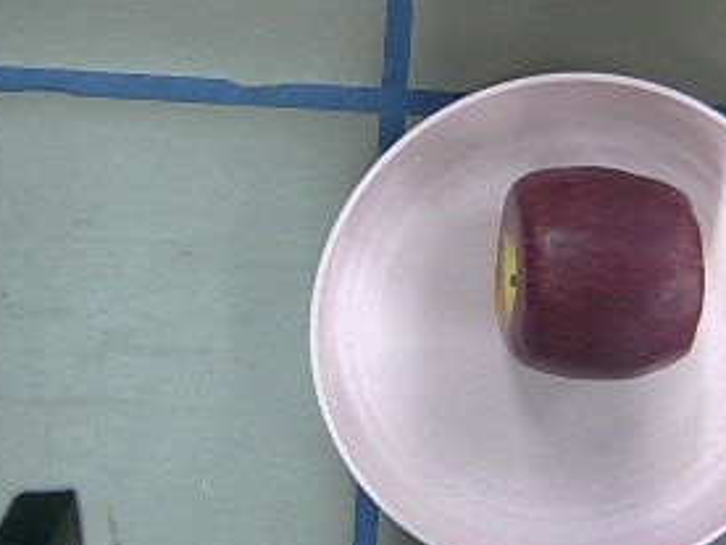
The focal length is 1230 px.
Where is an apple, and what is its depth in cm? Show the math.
Position in the image: (603, 272)
Endpoints: (598, 167), (598, 380)
Apparent size = 380 − 167 = 213 px
Physical size ≈ 7.2 cm
Depth = focal length × physical size ÷ apparent size = 1230 × 7.2 ÷ 213 = 41.6 cm
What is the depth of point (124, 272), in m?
0.482
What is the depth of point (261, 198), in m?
0.476
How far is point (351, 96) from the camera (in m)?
0.469
